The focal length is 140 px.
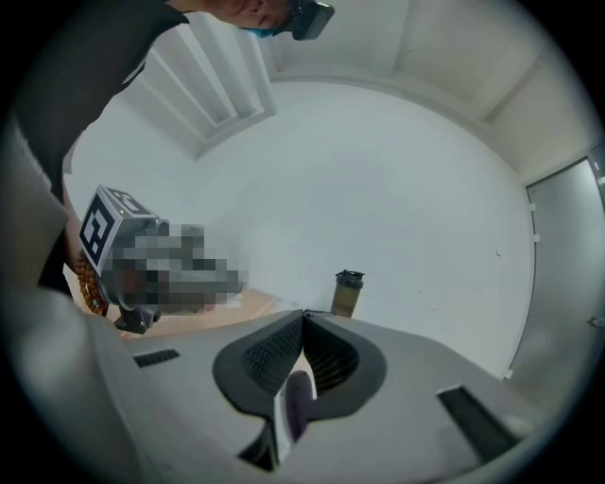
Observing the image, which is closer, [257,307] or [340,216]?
[257,307]

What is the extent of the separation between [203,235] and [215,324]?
61.7 cm

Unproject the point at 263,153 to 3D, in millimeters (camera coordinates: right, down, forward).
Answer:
(-242, -524, 768)

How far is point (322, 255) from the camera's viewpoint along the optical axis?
649 millimetres

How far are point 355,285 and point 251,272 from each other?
1.605 ft

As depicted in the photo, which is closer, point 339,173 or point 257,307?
point 257,307

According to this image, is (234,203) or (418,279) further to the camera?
(234,203)

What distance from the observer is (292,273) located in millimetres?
652

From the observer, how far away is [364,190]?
67.0 cm

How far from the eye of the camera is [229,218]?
0.733 metres

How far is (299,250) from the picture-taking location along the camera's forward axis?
0.664m

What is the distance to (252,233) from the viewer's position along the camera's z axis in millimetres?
703

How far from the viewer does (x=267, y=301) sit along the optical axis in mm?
563

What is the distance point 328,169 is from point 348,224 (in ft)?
1.031

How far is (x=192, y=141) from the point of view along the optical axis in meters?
0.774

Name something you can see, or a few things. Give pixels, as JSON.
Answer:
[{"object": "purple eggplant", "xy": [295, 402]}]

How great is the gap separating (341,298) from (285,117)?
1123 mm

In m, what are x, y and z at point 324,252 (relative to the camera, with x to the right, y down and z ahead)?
(0.099, 0.058, 0.649)
